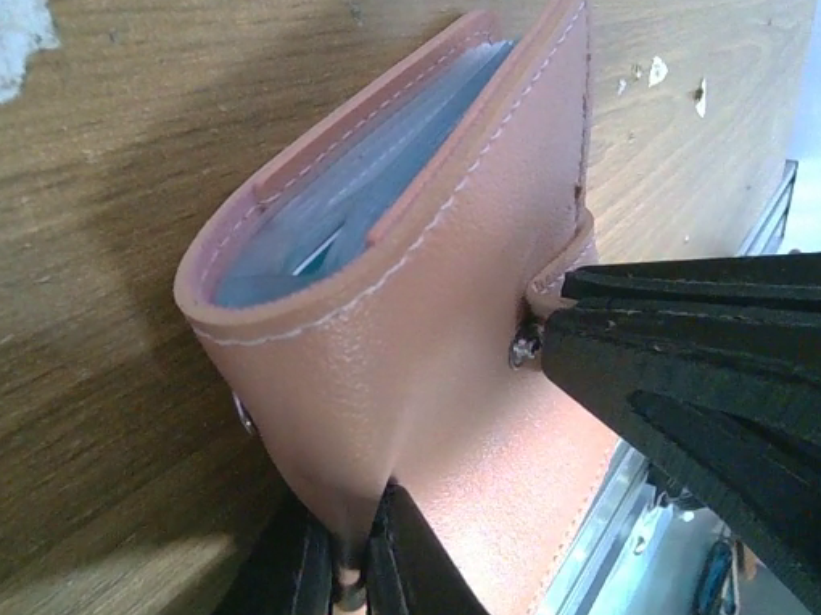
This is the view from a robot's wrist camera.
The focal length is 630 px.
Prompt: how far r the fingers from the card holder near [364, 348]
[millimetres] Leave out the unit.
Response: 42

